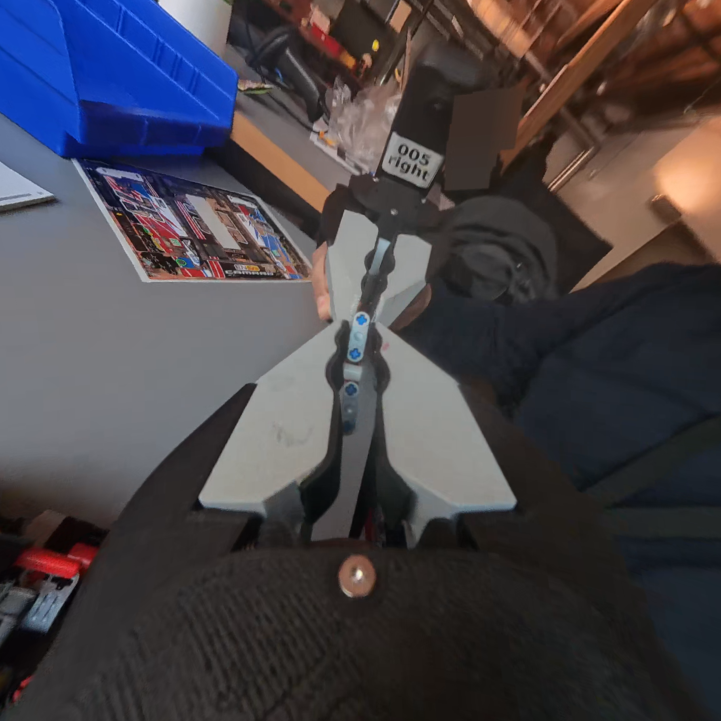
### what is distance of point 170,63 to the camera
14.3in

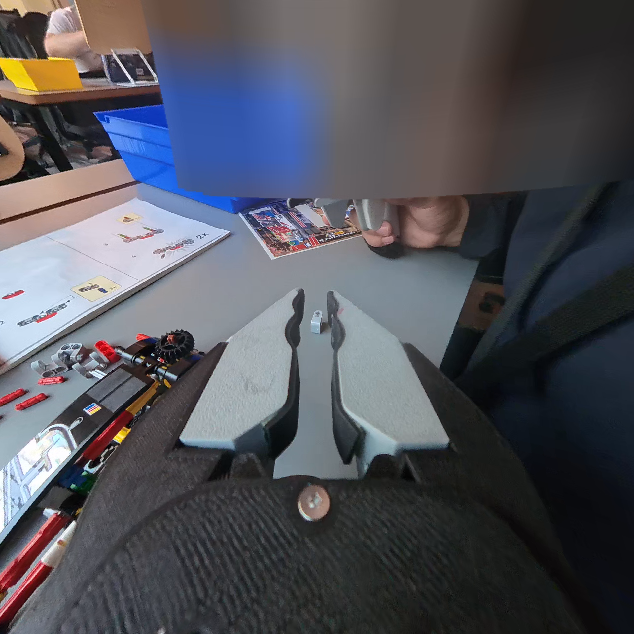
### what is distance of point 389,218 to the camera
10.9in

